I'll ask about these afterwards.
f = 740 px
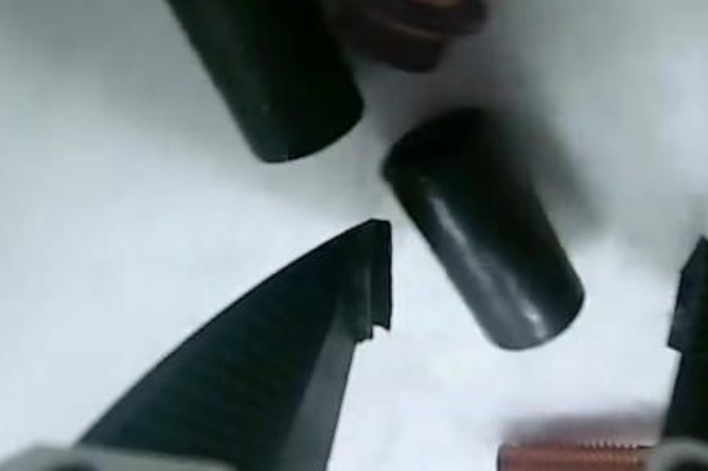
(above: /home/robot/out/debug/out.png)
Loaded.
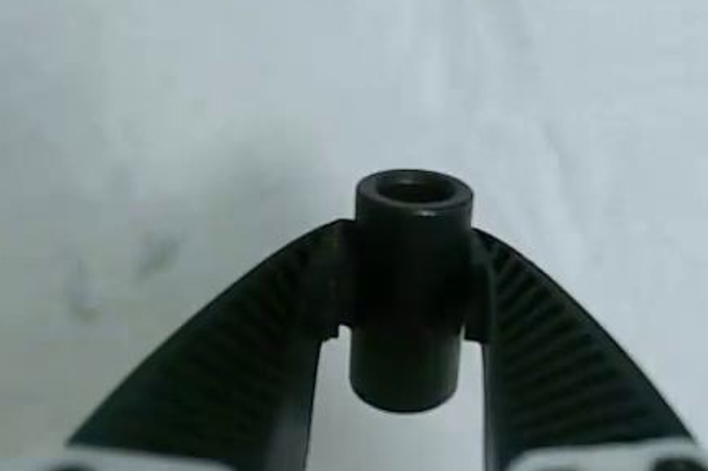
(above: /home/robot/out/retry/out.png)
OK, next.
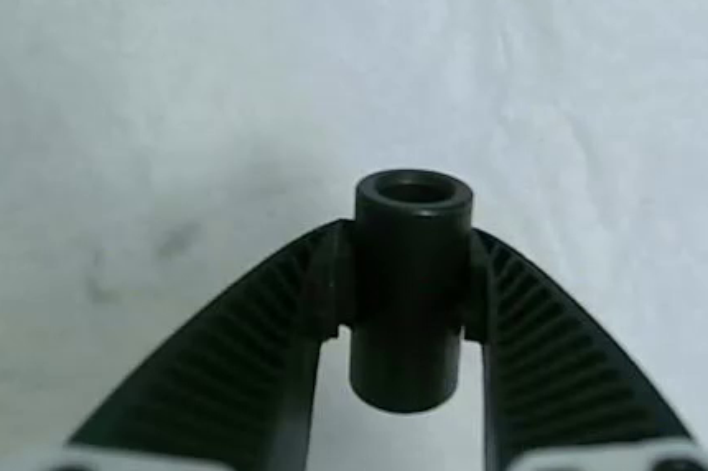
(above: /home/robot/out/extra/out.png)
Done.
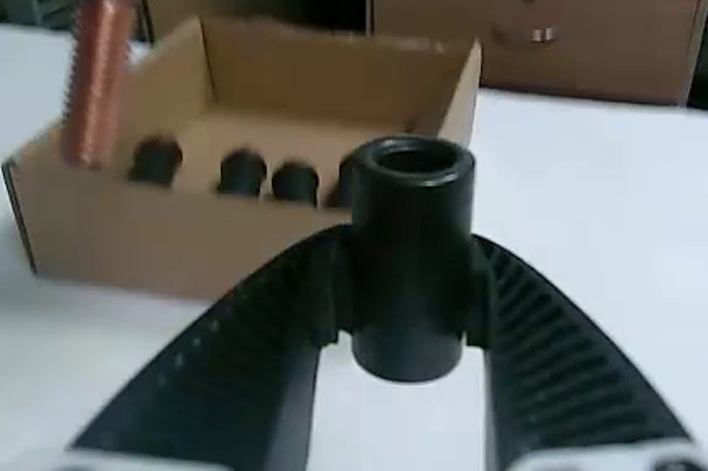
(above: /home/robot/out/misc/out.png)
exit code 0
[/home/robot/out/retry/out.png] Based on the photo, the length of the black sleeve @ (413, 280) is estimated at 0.043 m.
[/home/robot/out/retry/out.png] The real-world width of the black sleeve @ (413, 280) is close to 0.020 m.
